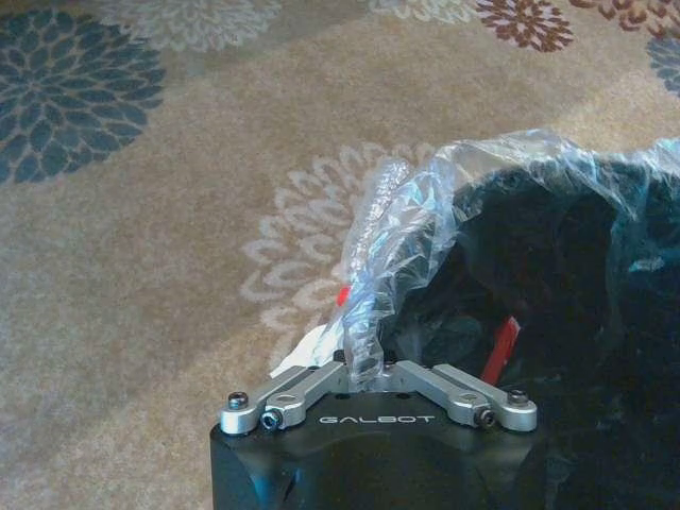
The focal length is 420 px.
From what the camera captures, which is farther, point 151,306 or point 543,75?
point 543,75

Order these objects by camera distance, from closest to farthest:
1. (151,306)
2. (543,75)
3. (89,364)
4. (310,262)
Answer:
(89,364) → (151,306) → (310,262) → (543,75)

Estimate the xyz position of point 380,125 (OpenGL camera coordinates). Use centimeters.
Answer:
(6.4, 22.2, -68.7)

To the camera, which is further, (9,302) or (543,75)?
(543,75)

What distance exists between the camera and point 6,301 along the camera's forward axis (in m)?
0.480

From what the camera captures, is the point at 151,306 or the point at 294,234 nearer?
the point at 151,306

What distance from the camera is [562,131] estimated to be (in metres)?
0.738

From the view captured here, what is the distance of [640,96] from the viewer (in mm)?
817

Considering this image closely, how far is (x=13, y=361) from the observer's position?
0.451 metres

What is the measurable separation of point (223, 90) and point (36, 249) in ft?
1.191

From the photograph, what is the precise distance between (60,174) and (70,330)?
23.3cm

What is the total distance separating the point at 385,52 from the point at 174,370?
25.94 inches

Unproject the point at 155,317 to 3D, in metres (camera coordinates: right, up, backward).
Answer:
(-0.220, -0.067, -0.494)

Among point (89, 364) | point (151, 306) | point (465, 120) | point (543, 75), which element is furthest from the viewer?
point (543, 75)

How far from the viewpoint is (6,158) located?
1.871 feet

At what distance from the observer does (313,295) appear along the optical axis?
53.1cm

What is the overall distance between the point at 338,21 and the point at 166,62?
0.335m

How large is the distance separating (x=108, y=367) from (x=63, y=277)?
5.19 inches

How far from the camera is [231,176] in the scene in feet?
1.977

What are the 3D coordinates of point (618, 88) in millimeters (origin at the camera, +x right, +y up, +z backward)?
(547, 340, -820)

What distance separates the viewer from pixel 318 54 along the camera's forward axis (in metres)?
0.754

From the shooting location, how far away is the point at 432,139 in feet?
2.257

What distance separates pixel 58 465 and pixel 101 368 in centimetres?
9.8
